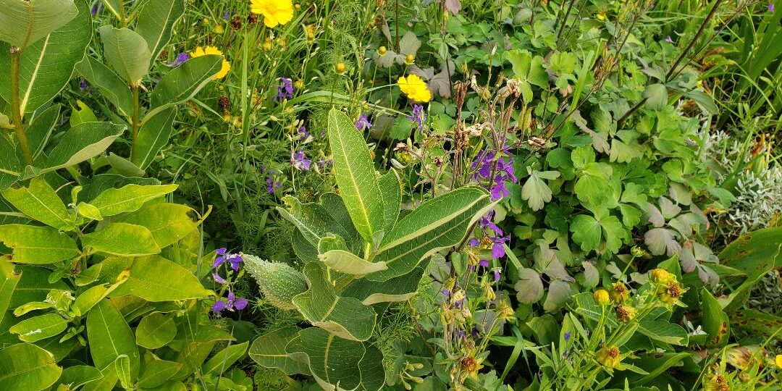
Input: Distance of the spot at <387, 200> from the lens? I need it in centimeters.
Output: 98.8 centimeters
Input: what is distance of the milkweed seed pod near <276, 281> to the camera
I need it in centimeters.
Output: 99.1 centimeters
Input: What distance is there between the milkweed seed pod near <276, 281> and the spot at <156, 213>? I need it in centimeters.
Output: 17.3 centimeters
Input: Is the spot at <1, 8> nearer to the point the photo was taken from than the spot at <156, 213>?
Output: Yes
